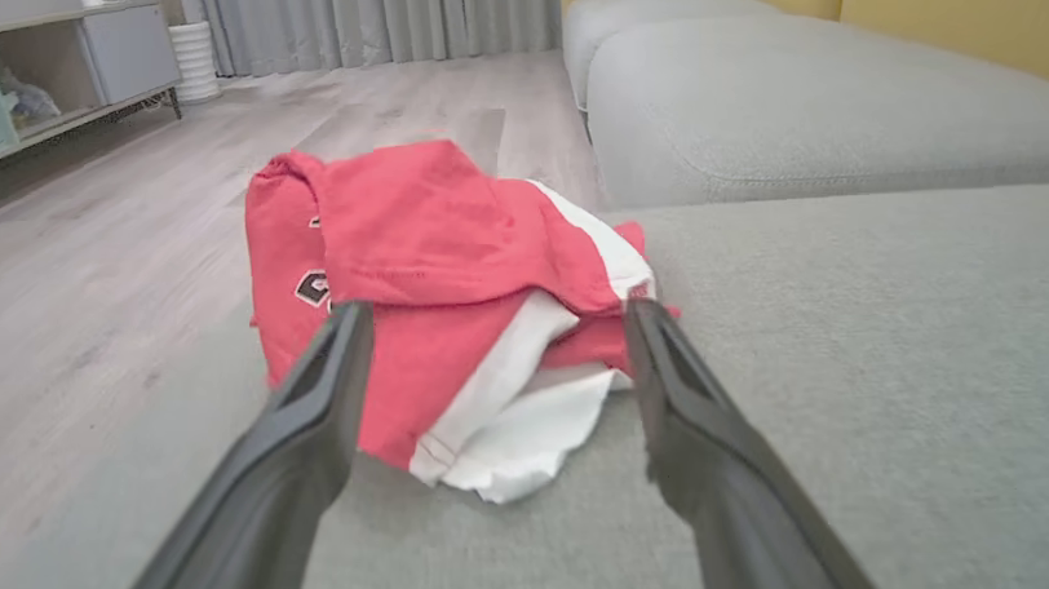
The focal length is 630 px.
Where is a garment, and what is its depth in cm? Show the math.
Pixel: (500, 275)
Opposite edges: (245, 225), (609, 389)
Size in pixels = √((609 − 245)² + (389 − 225)²) = 399 px
Actual size ≈ 18.5 cm
Depth = focal length × actual size ÷ size in pixels = 630 × 18.5 ÷ 399 = 29.2 cm
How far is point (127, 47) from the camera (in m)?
2.390
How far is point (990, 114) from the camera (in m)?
0.660
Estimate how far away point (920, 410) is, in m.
0.248
